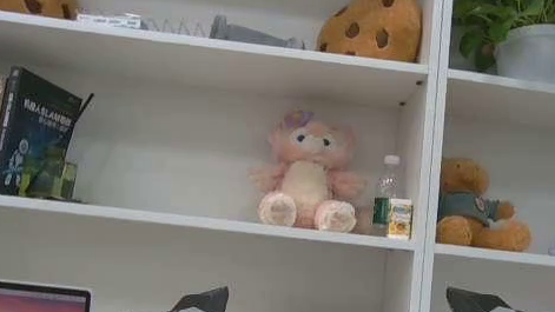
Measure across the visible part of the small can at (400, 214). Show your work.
Actual size ≈ 7.6 cm
Opposite edges: (399, 238), (401, 199)
Apparent size = √((401 − 399)² + (238 − 199)²) = 39 px
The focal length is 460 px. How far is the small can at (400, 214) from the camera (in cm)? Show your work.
Depth = focal length × actual size / apparent size = 460 × 7.6 / 39 = 89.6 cm
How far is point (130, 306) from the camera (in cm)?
103.7
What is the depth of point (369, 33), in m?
0.998
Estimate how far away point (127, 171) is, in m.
1.078
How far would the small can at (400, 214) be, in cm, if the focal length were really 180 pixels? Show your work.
Depth = focal length × actual size / apparent size = 180 × 7.6 / 39 = 35.1 cm
